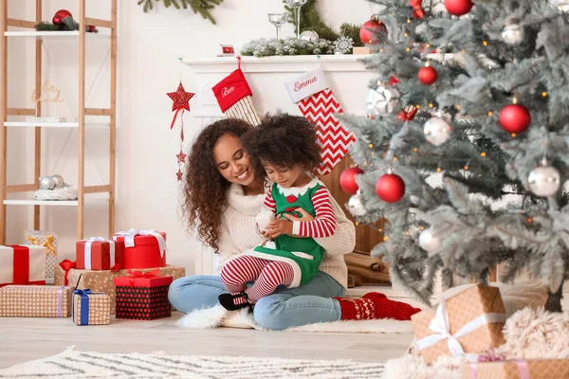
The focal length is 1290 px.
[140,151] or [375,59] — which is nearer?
[375,59]

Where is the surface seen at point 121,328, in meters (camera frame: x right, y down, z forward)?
(-0.55, 0.47, 4.35)

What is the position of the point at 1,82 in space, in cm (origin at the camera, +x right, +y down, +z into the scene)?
(-137, -52, 627)

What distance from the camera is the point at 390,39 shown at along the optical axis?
2.99 metres

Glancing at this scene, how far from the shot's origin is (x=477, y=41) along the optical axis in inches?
109

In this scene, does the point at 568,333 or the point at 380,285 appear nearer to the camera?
the point at 568,333

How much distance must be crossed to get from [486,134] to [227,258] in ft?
7.40

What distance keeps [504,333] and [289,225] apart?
1.67 m

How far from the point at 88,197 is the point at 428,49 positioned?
403 cm

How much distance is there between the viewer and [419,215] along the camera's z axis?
2639 mm

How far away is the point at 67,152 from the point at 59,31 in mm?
795

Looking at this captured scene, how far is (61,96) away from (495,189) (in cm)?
421

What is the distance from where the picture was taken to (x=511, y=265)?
2803mm

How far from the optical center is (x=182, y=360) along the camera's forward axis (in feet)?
11.0

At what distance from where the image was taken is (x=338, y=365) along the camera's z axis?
3246 millimetres

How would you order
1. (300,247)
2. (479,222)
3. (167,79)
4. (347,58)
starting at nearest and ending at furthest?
(479,222) < (300,247) < (347,58) < (167,79)

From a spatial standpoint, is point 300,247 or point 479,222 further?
point 300,247

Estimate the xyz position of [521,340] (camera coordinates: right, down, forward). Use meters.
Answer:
(0.48, 0.31, 2.64)

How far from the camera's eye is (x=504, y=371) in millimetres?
2486

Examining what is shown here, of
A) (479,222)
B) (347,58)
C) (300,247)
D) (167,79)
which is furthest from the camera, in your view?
(167,79)

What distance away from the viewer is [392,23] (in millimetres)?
2988

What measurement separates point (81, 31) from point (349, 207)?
11.2 feet

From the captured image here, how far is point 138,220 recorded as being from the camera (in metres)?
6.63
